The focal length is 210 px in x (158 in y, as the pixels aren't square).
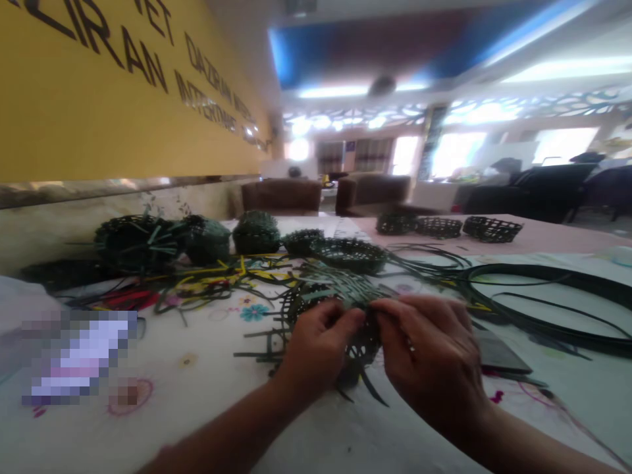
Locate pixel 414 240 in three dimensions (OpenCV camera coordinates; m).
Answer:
(0.384, 0.018, 0.899)

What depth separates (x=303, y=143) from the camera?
15.970 ft

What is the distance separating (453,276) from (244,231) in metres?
0.622

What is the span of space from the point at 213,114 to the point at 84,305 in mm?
1971

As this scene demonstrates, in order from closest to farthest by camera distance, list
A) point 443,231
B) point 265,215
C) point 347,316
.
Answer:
point 347,316
point 265,215
point 443,231

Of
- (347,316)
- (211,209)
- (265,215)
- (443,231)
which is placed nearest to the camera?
(347,316)

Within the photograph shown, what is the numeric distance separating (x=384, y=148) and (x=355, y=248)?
603.0 centimetres

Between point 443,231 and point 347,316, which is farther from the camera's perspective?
point 443,231

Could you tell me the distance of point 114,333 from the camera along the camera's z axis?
11.99 inches

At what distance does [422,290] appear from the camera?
0.535m

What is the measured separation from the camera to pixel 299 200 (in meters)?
1.847

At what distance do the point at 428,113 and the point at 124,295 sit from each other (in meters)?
6.378

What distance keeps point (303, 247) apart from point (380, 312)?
480 millimetres

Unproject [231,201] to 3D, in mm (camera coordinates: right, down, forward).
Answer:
(-850, -475, 1961)

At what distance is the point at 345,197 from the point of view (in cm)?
184.3

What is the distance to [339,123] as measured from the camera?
15.007 feet

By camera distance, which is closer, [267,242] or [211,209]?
[267,242]

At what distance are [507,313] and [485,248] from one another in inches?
18.67

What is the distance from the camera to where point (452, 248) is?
827 millimetres

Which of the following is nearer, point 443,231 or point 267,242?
point 267,242

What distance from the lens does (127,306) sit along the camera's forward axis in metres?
0.407

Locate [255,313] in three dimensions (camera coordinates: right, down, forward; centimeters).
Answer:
(-13.1, 21.7, 41.8)

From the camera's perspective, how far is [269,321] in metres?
0.395
